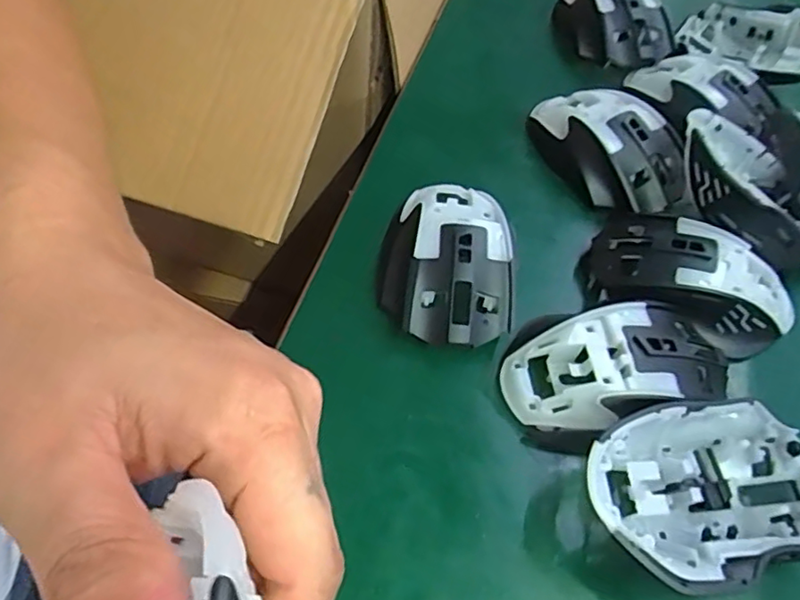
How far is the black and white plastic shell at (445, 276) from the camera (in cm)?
34.4
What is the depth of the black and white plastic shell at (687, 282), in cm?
34.5
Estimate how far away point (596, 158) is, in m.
0.384
